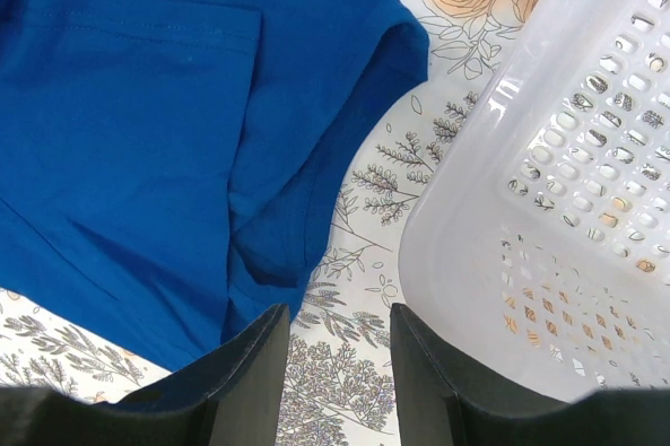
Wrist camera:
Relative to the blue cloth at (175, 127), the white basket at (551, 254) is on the right in the image.
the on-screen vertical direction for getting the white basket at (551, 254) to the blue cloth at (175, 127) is up
